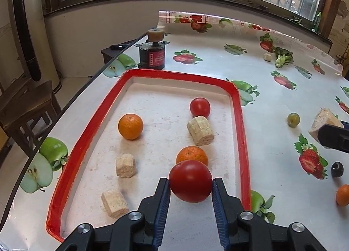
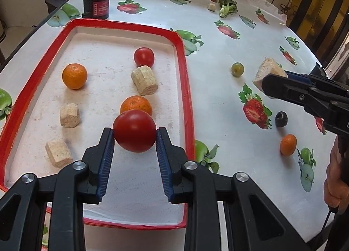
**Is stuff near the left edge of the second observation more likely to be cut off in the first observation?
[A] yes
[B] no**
[B] no

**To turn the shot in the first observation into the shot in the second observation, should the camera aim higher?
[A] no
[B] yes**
[A] no

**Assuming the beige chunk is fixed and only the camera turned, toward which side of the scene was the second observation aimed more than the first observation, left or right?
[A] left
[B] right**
[B] right

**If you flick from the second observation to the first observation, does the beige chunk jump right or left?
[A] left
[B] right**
[B] right

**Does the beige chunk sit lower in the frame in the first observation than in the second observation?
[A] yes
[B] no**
[A] yes

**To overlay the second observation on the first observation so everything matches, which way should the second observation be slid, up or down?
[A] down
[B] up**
[A] down

